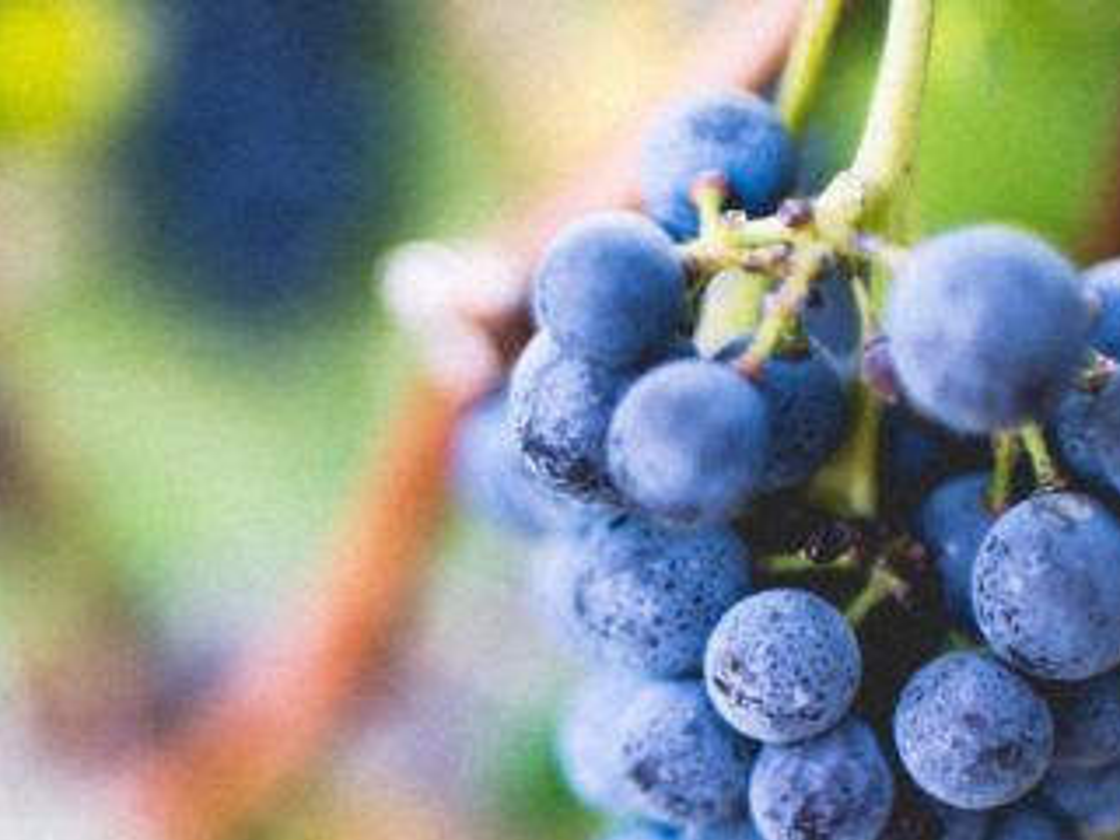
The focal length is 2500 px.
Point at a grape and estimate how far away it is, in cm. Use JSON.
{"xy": [985, 327], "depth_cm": 17.9}
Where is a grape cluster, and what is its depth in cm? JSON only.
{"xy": [845, 663], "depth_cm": 20.2}
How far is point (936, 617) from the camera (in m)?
0.215
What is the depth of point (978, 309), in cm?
18.0
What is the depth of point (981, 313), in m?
0.179
